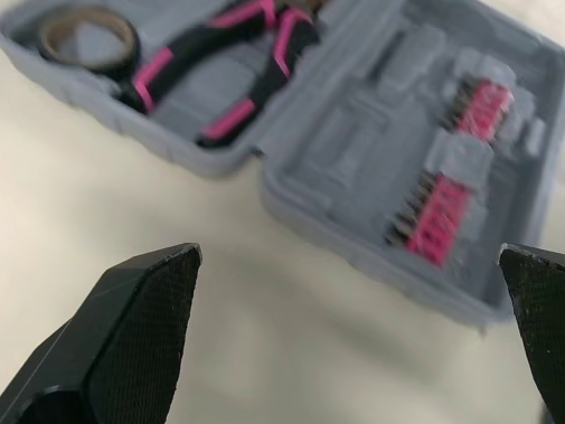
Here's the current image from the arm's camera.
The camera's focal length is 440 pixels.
Question: What's the additional depth of the spot at pixel (499, 53) compared with the pink bit strip at pixel (451, 185)? Reply in plain English.
Answer: Along the optical axis, the spot at pixel (499, 53) is offset behind the pink bit strip at pixel (451, 185) by 7.1 cm.

Question: Report the depth value at the spot at pixel (162, 273). Reply in plain English.
Answer: From the lens, the spot at pixel (162, 273) is about 8.2 cm away.

Question: dist the pink bit strip at pixel (451, 185) to the spot at pixel (162, 273)? Reply in plain English.
Answer: The actual distance between the pink bit strip at pixel (451, 185) and the spot at pixel (162, 273) is close to 15.2 cm.

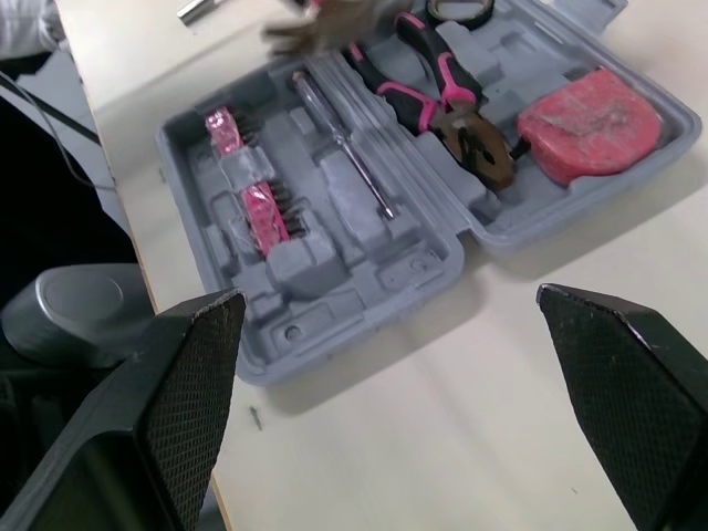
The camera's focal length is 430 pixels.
Question: What's the additional depth of the pliers at pixel (460, 94) compared with the spot at pixel (660, 204)? Reply in plain English.
Answer: Along the optical axis, the pliers at pixel (460, 94) is offset behind the spot at pixel (660, 204) by 3.2 cm.

Question: Report the depth value at the spot at pixel (246, 163). Reply in plain English.
Answer: From the lens, the spot at pixel (246, 163) is about 25.6 cm away.

Question: dist the pliers at pixel (460, 94) to the slim screwdriver at pixel (344, 137)? Reply in plain English.
Answer: The actual distance between the pliers at pixel (460, 94) and the slim screwdriver at pixel (344, 137) is close to 7.0 cm.

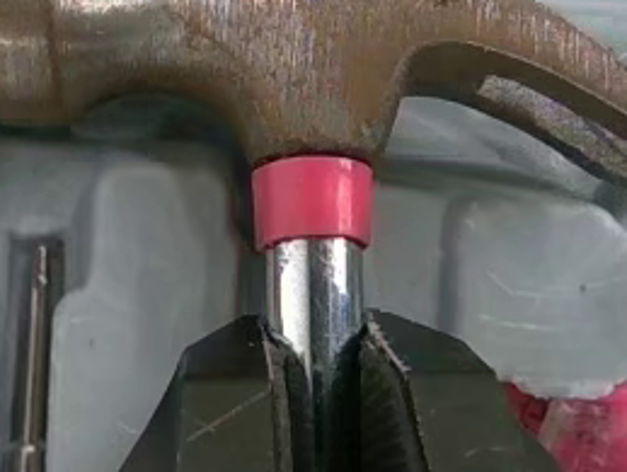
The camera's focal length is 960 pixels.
Question: Report the depth value at the hammer at pixel (298, 30). Reply in plain English.
Answer: From the lens, the hammer at pixel (298, 30) is about 9.9 cm away.

Question: dist the spot at pixel (499, 233) to the hammer at pixel (298, 30)? Reply in plain English.
Answer: The actual distance between the spot at pixel (499, 233) and the hammer at pixel (298, 30) is close to 3.2 cm.

